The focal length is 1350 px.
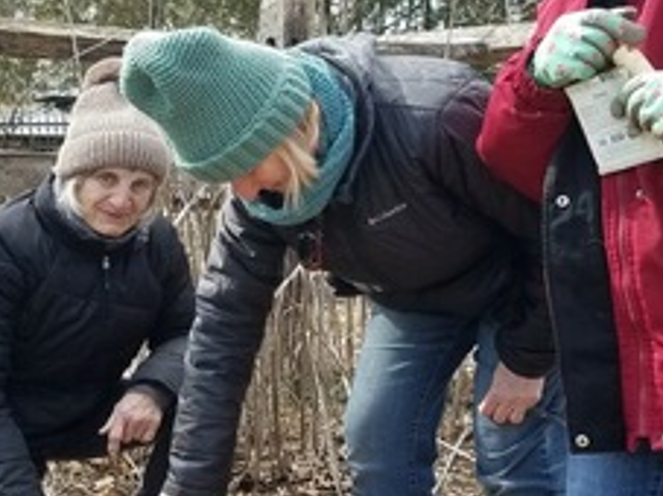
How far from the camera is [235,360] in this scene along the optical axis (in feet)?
8.15

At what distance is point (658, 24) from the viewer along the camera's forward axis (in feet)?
6.08

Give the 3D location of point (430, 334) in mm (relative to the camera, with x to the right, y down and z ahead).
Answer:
(181, 158, 2493)

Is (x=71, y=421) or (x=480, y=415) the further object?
(x=71, y=421)

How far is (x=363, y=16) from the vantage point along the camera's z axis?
6.64 meters

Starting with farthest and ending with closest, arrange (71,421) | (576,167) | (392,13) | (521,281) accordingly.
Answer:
(392,13)
(71,421)
(521,281)
(576,167)

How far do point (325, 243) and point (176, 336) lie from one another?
1003 millimetres

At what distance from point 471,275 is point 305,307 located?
67.5 inches

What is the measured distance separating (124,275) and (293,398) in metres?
1.08

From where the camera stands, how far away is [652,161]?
1821 millimetres

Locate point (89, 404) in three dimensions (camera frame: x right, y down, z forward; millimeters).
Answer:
(-578, 372, 3202)

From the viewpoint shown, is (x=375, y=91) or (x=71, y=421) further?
(x=71, y=421)

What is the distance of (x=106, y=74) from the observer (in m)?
3.18

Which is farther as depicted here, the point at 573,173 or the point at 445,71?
the point at 445,71

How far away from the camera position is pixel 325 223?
233 cm

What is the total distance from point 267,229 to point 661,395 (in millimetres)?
832

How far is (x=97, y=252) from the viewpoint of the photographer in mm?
3086

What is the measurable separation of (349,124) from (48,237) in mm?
1067

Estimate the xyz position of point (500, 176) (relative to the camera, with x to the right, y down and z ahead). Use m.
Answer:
(0.27, -0.11, 2.17)

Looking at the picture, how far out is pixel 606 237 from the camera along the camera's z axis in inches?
75.1

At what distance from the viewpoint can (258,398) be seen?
3.96 m

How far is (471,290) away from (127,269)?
40.9 inches

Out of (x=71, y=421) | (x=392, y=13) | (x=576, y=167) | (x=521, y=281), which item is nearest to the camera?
(x=576, y=167)
